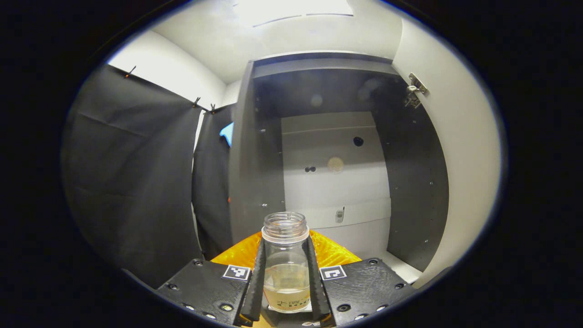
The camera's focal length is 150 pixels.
* **farther target (the surface at column 296, row 237, the surface at column 182, row 192):** The surface at column 182, row 192.
* **the surface at column 182, row 128 camera distance:** 63.9 centimetres.
* **the surface at column 193, row 207 or the surface at column 336, row 263 farther away:** The surface at column 193, row 207.
* **viewer distance to the surface at column 283, row 243:** 10.4 centimetres.
